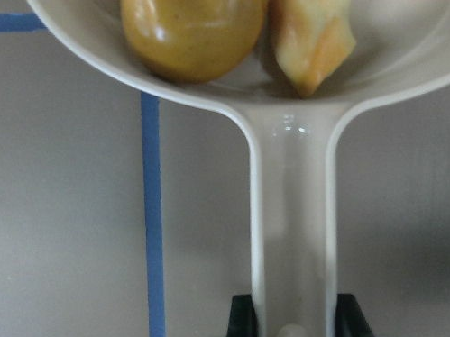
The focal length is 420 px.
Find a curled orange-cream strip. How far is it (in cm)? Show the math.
Pixel: (311, 40)
Opposite edges: (273, 48), (353, 48)
Size in pixels = 353 − 273 = 80 px
Real size ≈ 3.6 cm
Depth = focal length × real size ÷ size in pixels = 420 × 3.6 ÷ 80 = 18.9 cm
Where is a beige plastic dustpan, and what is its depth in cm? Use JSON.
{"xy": [293, 225], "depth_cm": 15.6}
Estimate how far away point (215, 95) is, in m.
0.171
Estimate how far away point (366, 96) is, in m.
0.166
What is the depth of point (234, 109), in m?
0.155
